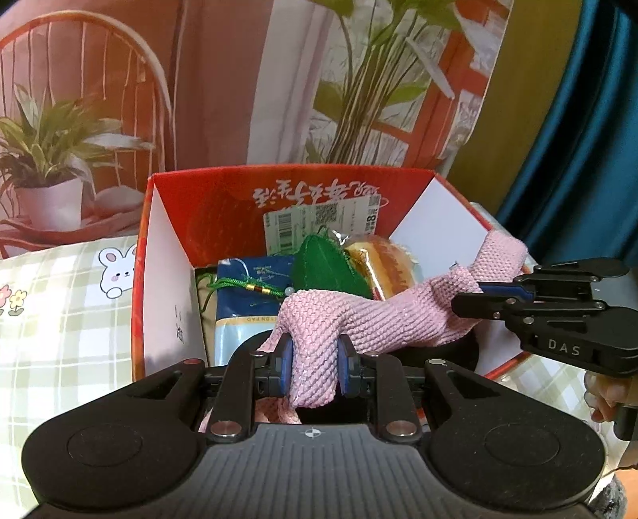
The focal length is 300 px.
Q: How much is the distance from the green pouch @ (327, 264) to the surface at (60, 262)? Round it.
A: 34 centimetres
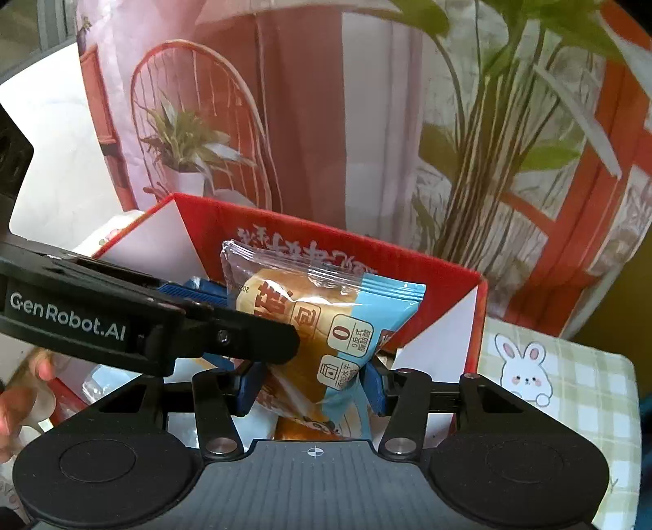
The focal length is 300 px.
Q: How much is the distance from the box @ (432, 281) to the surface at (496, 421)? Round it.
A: 16 centimetres
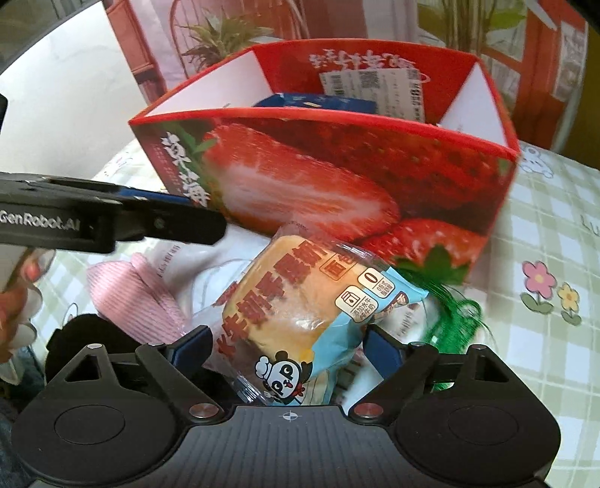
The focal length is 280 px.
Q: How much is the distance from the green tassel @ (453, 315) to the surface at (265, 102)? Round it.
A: 32 centimetres
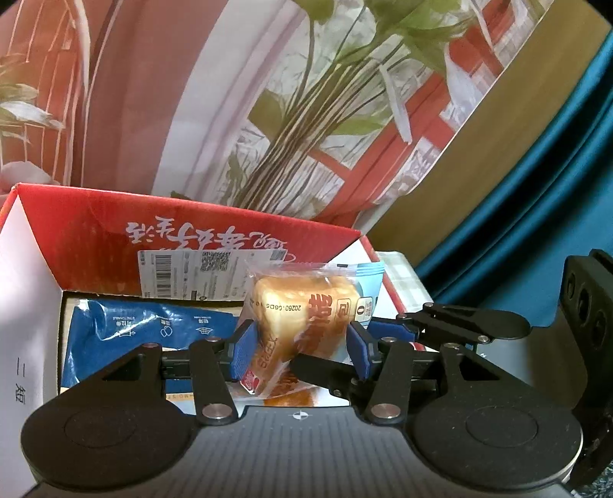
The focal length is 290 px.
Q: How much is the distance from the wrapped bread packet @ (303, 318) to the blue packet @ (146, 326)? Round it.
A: 12 centimetres
